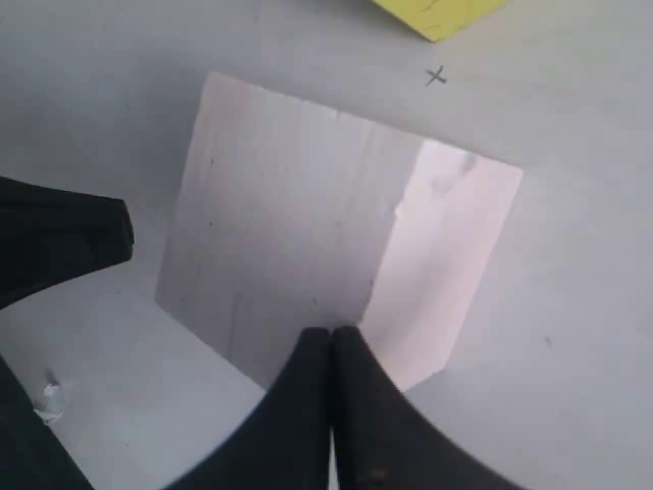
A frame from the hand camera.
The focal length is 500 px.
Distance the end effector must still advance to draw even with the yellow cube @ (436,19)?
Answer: about 9.1 cm
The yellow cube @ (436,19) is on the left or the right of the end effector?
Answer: right
